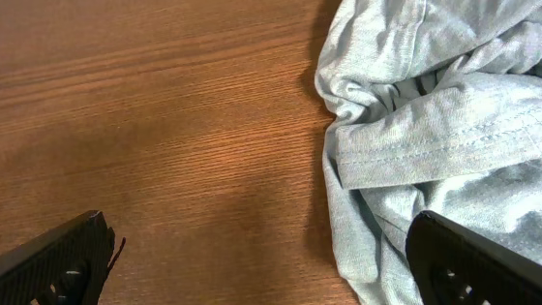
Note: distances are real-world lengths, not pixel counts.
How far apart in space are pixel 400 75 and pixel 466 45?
0.112 ft

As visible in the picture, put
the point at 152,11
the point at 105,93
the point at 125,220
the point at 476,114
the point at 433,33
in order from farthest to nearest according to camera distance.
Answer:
the point at 152,11 > the point at 105,93 > the point at 125,220 > the point at 433,33 > the point at 476,114

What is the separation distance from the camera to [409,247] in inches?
3.94

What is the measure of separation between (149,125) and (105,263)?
5.58 inches

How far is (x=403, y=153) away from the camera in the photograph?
0.156 metres

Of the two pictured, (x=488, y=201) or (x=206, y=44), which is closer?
(x=488, y=201)

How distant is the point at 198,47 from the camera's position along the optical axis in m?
0.246

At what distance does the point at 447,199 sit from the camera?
0.152 metres

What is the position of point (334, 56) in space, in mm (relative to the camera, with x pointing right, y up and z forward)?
(39, 60, 197)

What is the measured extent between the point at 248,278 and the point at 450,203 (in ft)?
0.357

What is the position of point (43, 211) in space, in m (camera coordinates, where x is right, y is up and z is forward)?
(-0.151, -0.039, 0.200)

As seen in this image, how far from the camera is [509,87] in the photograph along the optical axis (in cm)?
14.7

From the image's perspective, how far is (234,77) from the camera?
0.229 m

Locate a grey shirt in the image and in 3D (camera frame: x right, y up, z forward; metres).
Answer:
(436, 126), at (0.077, 0.012, 0.149)

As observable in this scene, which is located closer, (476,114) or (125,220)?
(476,114)

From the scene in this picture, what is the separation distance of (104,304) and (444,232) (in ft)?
0.584

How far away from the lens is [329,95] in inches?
7.66

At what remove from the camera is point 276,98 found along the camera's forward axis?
8.58 inches
